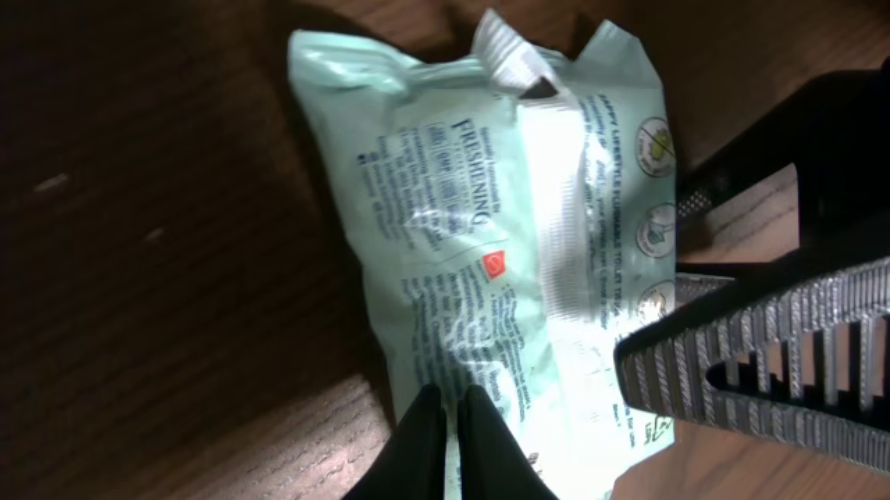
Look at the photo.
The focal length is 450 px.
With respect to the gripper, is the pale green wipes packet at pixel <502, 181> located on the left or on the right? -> right
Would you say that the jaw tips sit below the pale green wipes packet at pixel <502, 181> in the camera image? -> yes
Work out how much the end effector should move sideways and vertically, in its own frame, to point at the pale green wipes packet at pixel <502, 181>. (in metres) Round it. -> 0.01m to the right; 0.05m up
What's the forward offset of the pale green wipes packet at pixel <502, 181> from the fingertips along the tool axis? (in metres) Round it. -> 0.01m
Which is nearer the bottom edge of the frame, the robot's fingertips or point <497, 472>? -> point <497, 472>
